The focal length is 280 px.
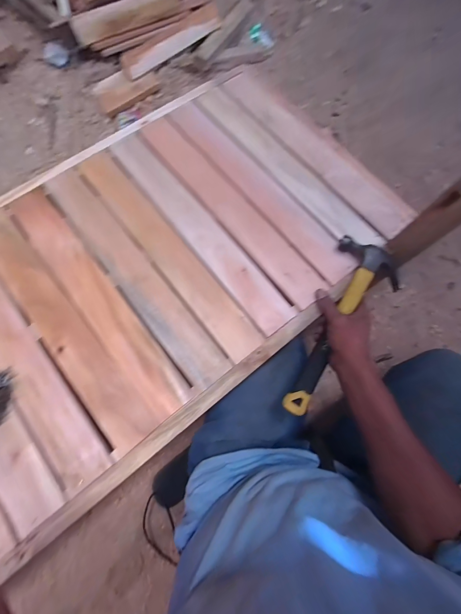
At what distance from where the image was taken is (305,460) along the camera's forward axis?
0.47 m

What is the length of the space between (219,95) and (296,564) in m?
0.84

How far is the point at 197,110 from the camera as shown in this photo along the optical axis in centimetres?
64.7

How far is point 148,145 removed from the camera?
615mm

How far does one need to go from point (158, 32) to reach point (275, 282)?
1156mm

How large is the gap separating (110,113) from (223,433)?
1175 mm

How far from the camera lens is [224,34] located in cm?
110.8

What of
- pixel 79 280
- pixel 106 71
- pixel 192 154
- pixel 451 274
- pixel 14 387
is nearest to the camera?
pixel 14 387

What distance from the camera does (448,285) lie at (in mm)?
903

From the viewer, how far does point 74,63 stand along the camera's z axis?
1.08m

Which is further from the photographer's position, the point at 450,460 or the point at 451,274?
the point at 451,274

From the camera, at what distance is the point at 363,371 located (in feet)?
1.39

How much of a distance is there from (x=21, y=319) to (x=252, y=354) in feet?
1.33

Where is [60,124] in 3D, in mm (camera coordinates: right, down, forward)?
(-645, -693, 1072)

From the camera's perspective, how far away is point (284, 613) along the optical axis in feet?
0.70

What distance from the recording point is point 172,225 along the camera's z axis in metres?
0.55

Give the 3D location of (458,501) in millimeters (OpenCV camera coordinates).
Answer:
(267, 228, 330)

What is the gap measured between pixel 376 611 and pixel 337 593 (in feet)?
0.10

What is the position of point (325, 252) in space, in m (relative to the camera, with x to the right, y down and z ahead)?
(0.181, -0.105, 0.541)

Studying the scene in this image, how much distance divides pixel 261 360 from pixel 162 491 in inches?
17.09

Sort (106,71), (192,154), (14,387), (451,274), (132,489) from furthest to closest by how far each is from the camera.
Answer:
(106,71) > (451,274) > (132,489) > (192,154) > (14,387)

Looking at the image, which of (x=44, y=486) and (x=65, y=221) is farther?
(x=65, y=221)
